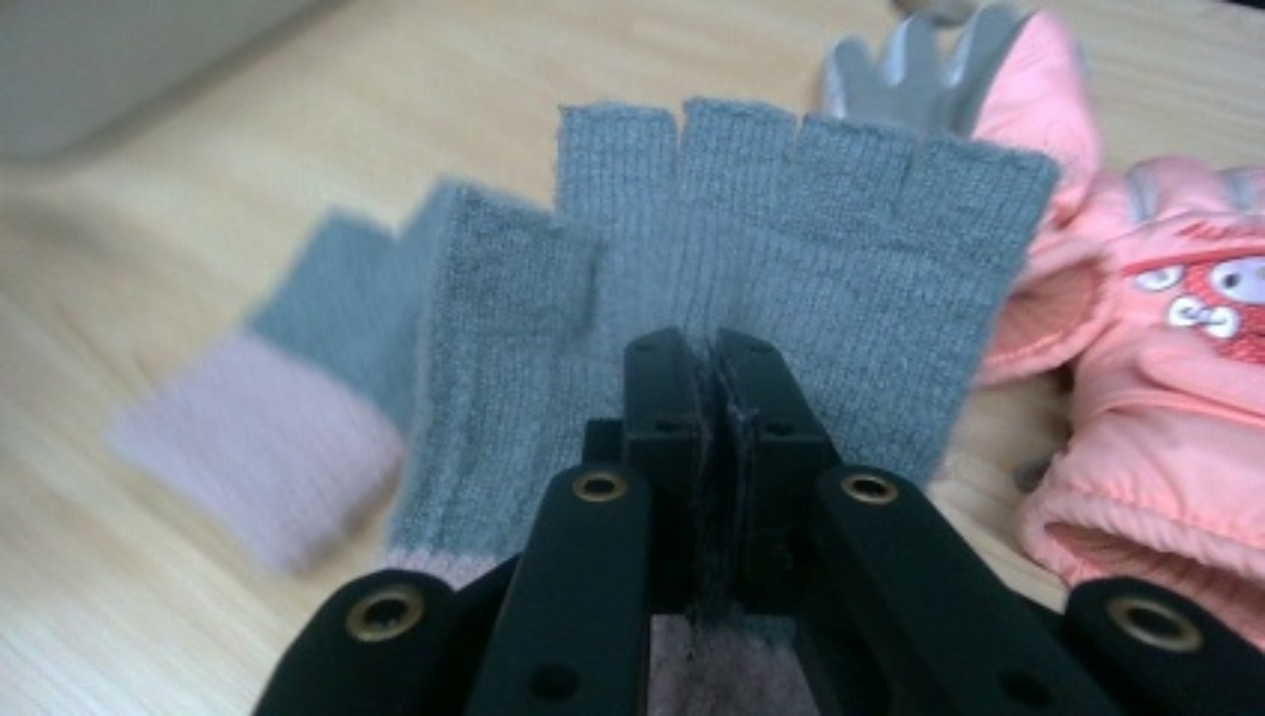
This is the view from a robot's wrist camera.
narrower than 2 cm, the pink cuff seen at (252, 434)?
A. No
B. Yes
Answer: A
Distance of the pink glove seen at (1144, 508) from the lens?
A. 14.9 cm
B. 8.7 cm
Answer: A
Could you estimate how far the pink cuff seen at (252, 434) is from the camera?
A. 12.9 cm
B. 28.2 cm
C. 8.7 cm
D. 19.1 cm
Answer: D
